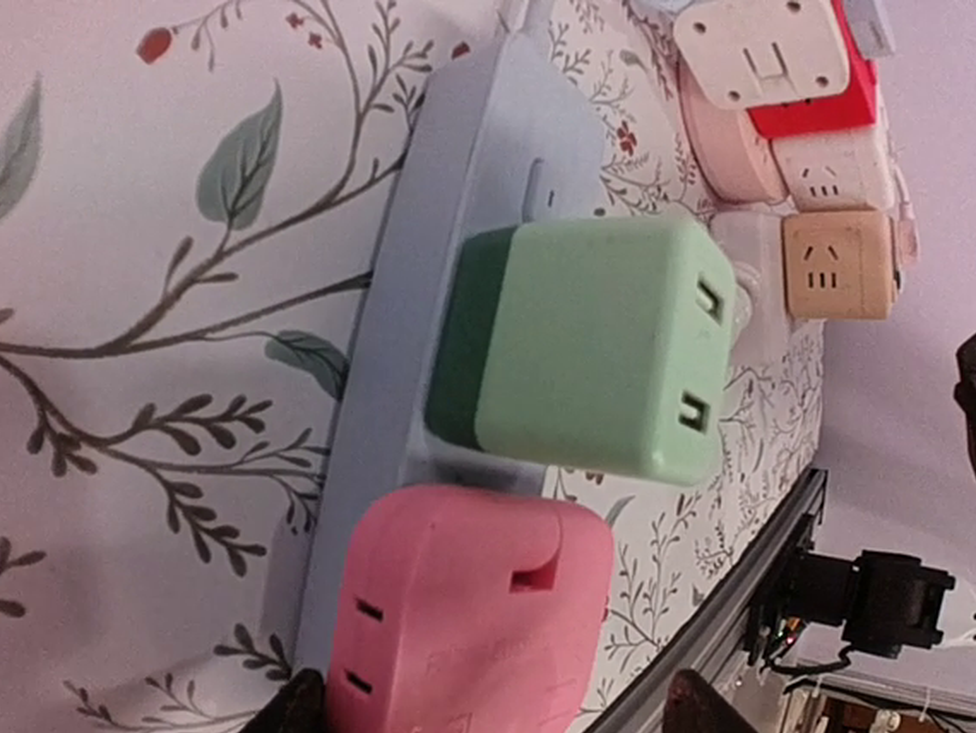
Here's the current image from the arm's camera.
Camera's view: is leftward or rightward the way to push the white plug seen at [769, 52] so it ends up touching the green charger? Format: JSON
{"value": "leftward"}
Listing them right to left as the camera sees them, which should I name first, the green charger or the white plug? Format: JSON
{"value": "the white plug"}
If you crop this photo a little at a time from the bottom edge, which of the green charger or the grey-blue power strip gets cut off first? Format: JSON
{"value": "the green charger"}
